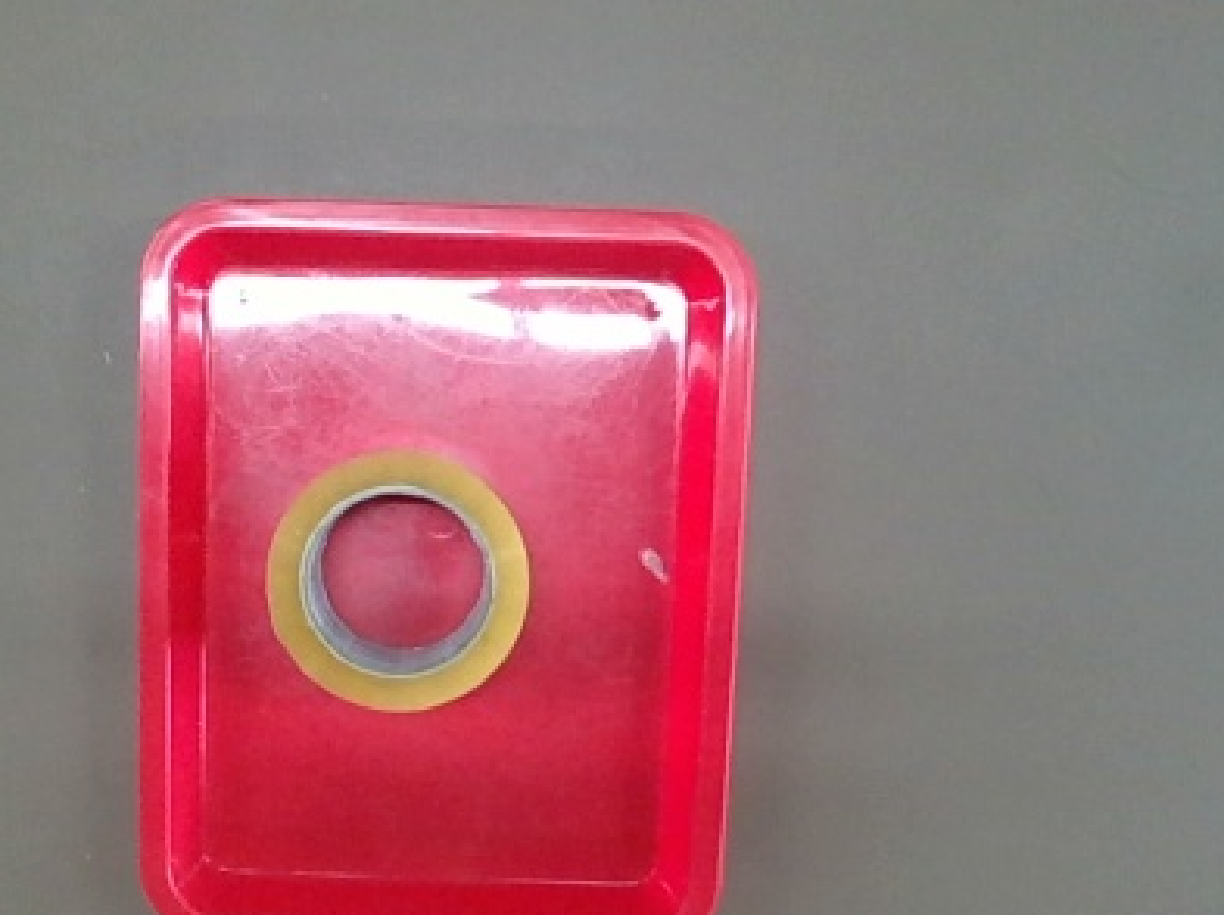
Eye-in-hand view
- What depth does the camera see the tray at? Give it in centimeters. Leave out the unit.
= 57.4
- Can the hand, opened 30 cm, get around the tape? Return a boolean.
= True
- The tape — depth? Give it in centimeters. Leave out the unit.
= 51.9
